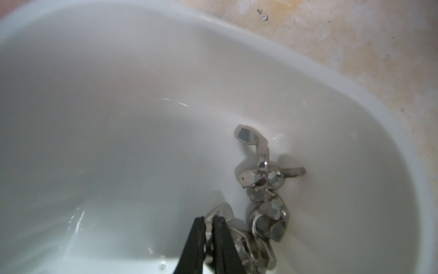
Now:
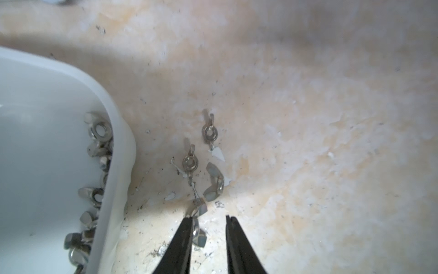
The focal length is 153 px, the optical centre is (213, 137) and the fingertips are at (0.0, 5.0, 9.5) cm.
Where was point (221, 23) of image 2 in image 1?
[419, 25]
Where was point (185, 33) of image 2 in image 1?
[369, 34]
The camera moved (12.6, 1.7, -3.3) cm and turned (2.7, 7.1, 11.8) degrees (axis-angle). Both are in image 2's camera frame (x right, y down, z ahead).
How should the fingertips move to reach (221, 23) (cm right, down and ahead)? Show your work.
Same point in image 1: (419, 25)
Lens distortion: small
With the camera's turn undone = (419, 25) rotated by (-2.7, -7.1, -11.8) degrees = (347, 18)
Disparity in x = 347 - 221 = 126 px
Pixels from centre = 347 - 213 = 134 px
Depth = (focal length × move right - pixels from centre × move ahead) / disparity = (153 × 12.6 - 134 × (-3.3)) / 126 = (1927.8 - (-442.2)) / 126 = 2370 / 126 = 18.8 cm
Right of the camera ≈ 1.0 cm
Down from the camera ≈ -13.1 cm
Offset = (right, down, depth) - fingertips = (1.0, -13.1, 18.8) - (0.0, 5.0, 9.5) = (1.0, -18.1, 9.3) cm
Would the fingertips close on that exact spot? no
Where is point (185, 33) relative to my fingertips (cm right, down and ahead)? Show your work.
Same point in image 1: (369, 34)
Lens distortion: small
With the camera's turn undone = (369, 34) rotated by (-2.7, -7.1, -11.8) degrees = (311, 30)
Disparity in x = 311 - 185 = 126 px
Pixels from centre = 311 - 213 = 98 px
Depth = (focal length × move right - pixels from centre × move ahead) / disparity = (153 × 12.6 - 98 × (-3.3)) / 126 = (1927.8 - (-323.4)) / 126 = 2251.2 / 126 = 17.9 cm
Right of the camera ≈ -3.3 cm
Down from the camera ≈ -11.4 cm
Offset = (right, down, depth) - fingertips = (-3.3, -11.4, 17.9) - (0.0, 5.0, 9.5) = (-3.3, -16.4, 8.4) cm
Would the fingertips close on that exact spot? no
